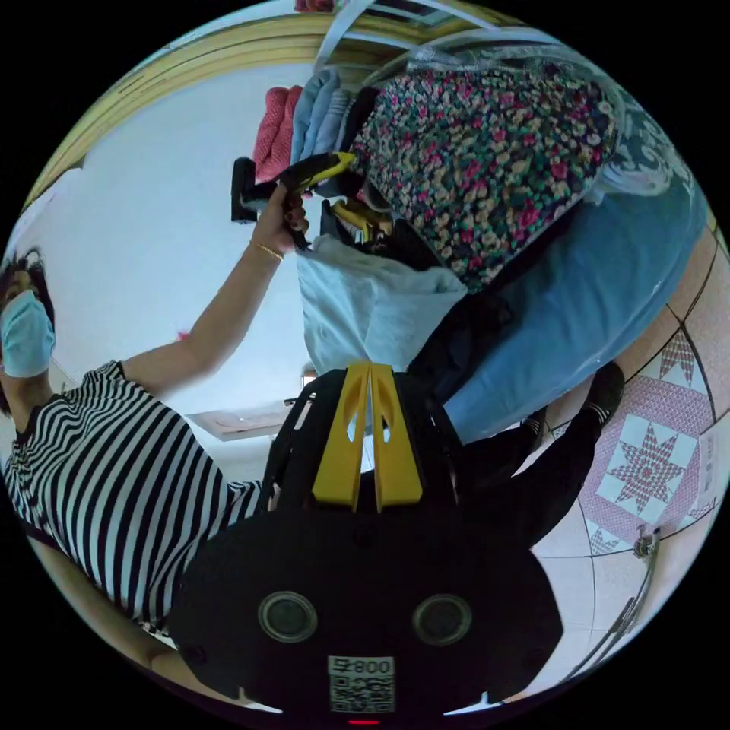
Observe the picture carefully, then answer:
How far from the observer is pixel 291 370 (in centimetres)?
153.9

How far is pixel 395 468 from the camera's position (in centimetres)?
6.7

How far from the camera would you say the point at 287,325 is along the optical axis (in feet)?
3.817

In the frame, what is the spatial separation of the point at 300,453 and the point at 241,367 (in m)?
1.535

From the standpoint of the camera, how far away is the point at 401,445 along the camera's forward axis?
74 millimetres

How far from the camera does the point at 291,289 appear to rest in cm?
98.3

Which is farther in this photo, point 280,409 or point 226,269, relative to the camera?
point 280,409

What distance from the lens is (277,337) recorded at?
48.04 inches

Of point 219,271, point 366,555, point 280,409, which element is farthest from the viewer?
point 280,409

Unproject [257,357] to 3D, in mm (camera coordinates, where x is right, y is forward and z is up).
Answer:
(-724, 1308, 90)

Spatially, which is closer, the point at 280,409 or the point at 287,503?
the point at 287,503

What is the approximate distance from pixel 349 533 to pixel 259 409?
2155 millimetres

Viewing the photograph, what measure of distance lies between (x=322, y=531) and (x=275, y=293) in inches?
43.72

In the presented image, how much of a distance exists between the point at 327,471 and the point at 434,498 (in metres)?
0.036

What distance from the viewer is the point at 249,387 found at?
5.142 ft

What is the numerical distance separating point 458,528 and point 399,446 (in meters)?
0.035

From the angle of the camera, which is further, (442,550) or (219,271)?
(219,271)

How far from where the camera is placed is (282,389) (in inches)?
67.84

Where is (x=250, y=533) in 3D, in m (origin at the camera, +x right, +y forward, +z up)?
(-0.031, 0.042, -0.043)

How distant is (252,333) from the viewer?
112.3 centimetres

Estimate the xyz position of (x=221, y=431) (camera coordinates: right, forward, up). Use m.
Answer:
(-1.792, 2.222, -0.745)

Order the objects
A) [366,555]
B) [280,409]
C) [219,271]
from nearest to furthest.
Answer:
1. [366,555]
2. [219,271]
3. [280,409]

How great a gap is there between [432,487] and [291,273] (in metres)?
1.042
